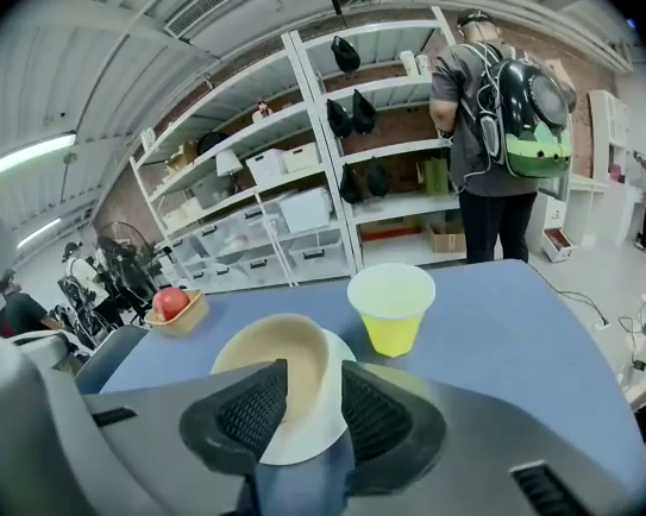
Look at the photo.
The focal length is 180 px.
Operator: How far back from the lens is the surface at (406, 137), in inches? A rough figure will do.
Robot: Approx. 57 in.
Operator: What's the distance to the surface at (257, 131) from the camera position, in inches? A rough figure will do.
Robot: Approx. 44 in.
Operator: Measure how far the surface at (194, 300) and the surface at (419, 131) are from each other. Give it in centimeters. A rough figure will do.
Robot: Approx. 203 cm.
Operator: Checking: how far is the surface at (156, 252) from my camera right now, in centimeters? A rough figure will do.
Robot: Approx. 215 cm.
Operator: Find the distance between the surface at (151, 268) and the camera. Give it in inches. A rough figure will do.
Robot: Approx. 90 in.
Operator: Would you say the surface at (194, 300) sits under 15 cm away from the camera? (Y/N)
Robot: N.
